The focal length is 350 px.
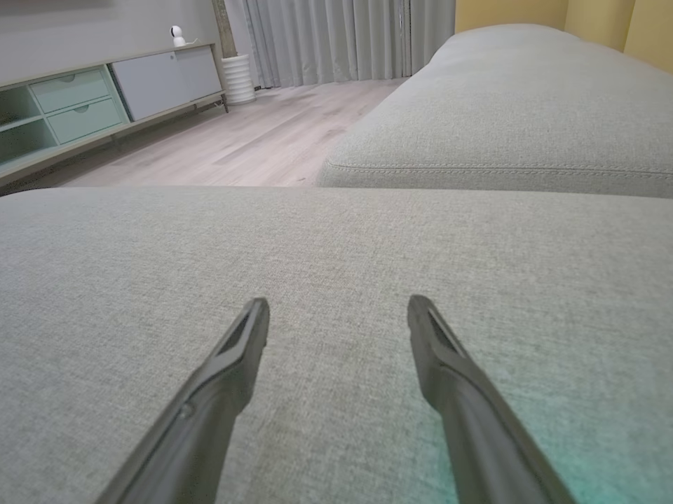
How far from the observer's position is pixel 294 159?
1.608m

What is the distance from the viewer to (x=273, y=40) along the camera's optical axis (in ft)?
11.518

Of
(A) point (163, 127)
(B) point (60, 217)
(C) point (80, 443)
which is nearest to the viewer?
(C) point (80, 443)

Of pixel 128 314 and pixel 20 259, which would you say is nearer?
pixel 128 314

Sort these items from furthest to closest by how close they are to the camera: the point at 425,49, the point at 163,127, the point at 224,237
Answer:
the point at 425,49, the point at 163,127, the point at 224,237

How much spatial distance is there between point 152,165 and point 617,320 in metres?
2.063

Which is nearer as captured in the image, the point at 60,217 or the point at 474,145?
the point at 60,217

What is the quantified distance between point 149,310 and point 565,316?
169 millimetres

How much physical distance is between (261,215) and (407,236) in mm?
102

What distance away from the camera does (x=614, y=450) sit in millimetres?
81

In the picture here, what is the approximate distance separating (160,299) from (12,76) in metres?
2.481

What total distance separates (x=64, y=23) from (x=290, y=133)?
1455 mm

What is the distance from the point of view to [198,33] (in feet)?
9.496

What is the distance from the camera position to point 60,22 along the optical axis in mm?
1985

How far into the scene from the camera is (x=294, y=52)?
3510mm

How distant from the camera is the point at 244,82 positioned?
3058 millimetres

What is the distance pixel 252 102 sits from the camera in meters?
3.111

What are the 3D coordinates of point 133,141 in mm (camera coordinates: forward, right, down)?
(2394, -1386, -753)

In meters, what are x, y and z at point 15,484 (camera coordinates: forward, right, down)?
(0.091, -0.095, 0.068)

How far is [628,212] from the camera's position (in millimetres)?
192

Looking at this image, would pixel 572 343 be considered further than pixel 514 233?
No

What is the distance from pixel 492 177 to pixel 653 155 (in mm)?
150

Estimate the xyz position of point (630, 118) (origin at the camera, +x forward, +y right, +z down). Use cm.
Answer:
(38.9, 32.8, -14.9)
